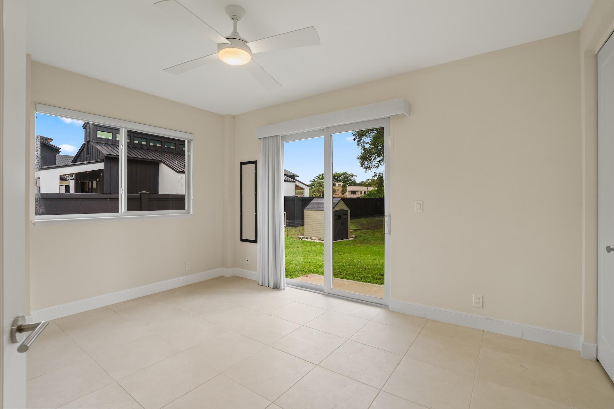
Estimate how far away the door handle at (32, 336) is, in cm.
67.1
